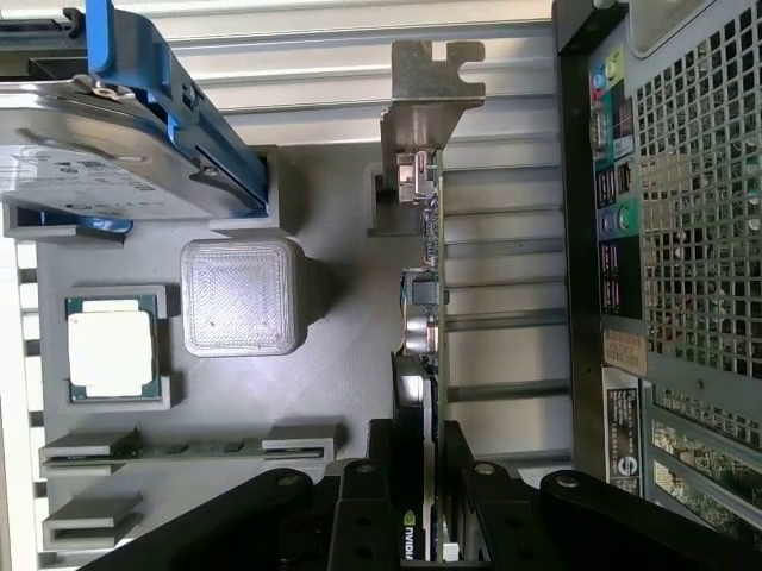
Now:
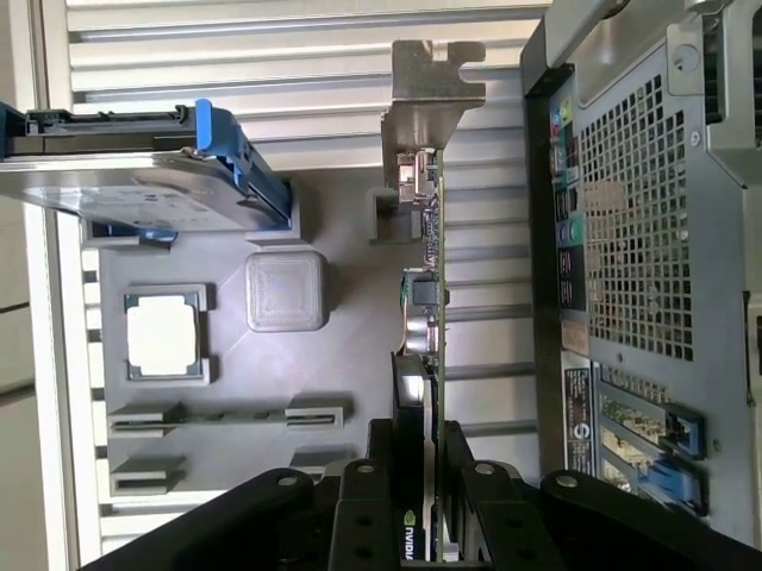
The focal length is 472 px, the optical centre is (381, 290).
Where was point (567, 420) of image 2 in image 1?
[610, 452]
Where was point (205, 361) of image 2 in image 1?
[165, 379]
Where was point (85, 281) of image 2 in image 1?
[21, 281]
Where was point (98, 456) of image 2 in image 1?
[37, 494]
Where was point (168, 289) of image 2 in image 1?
[120, 291]
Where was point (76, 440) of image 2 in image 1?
[10, 476]
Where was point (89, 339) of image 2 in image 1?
[27, 352]
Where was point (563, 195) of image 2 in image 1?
[608, 174]
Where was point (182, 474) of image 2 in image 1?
[138, 517]
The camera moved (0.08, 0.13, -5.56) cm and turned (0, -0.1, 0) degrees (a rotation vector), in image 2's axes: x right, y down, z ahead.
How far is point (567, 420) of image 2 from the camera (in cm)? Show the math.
Match in image 1: (610, 452)
Lens distortion: small
Without the rotation = (610, 452) rotated by (0, 0.1, 0) degrees = (611, 452)
Disparity in x = 611 - 567 = 44 px
Pixels from centre = 611 - 381 = 230 px
Depth = (focal length * move right - pixels from centre * move ahead) / disparity = (472 * 0.08 - 230 * (-5.56)) / 44 = (37.76 - (-1278.8)) / 44 = 1316.56 / 44 = 29.9 cm
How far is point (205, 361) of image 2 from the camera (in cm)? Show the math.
Match in image 1: (165, 379)
Lens distortion: small
Without the rotation = (165, 379) rotated by (0, 0.1, 0) degrees = (166, 379)
Disparity in x = 166 - 205 = -39 px
Pixels from centre = 166 - 381 = -215 px
Depth = (focal length * move right - pixels from centre * move ahead) / disparity = (472 * 0.08 - (-215) * (-5.56)) / (-39) = (37.76 - 1195.4) / (-39) = -1157.64 / (-39) = 29.7 cm
